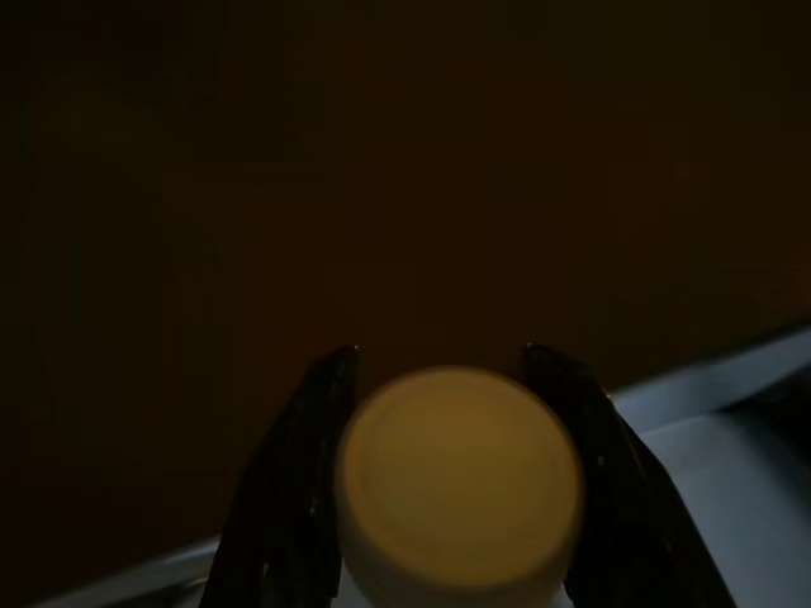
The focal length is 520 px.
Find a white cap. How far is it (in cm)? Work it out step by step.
Location: (460, 480)
Edge pixels: (336, 487), (582, 487)
Span in the image = 582 − 336 = 246 px
Actual span ≈ 3.3 cm
Depth = focal length × actual span ÷ span in the image = 520 × 3.3 ÷ 246 = 7.0 cm
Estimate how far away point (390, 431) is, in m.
0.072
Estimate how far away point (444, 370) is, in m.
0.079
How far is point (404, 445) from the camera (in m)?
0.071
